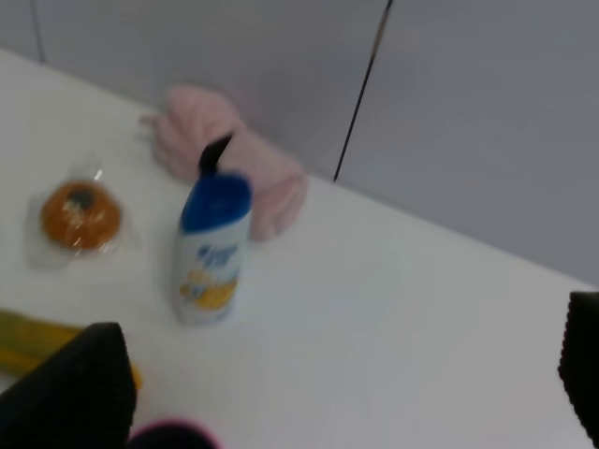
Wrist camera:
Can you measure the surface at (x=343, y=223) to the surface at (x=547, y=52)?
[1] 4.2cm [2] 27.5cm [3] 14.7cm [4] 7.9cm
2
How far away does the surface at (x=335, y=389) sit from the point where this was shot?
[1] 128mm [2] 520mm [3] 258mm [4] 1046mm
2
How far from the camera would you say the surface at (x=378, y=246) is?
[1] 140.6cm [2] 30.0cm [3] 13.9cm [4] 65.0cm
4
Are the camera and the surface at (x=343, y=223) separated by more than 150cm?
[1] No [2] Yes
1
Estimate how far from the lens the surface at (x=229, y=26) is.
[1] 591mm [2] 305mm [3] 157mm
1
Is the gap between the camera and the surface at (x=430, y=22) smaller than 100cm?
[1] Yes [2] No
1
